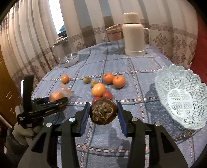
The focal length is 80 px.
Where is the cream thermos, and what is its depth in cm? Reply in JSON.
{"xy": [134, 35], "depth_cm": 31.5}
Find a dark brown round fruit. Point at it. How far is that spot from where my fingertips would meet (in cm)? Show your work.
Where the fingertips would meet: pixel (103, 106), depth ≈ 12.9 cm
Dark brown round fruit: pixel (103, 112), depth ≈ 10.1 cm
Ahead = object depth - fingertip depth = 10.1 - 12.9 = -2.8 cm
Right of the fingertips ≈ 0.0 cm
Down from the fingertips ≈ 0.1 cm
Total distance = √(ahead² + right² + down²) = √((-2.8)² + 0.0² + 0.1²) = 2.8 cm
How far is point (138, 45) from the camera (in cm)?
34.8
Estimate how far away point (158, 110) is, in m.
0.156
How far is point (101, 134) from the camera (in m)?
0.154
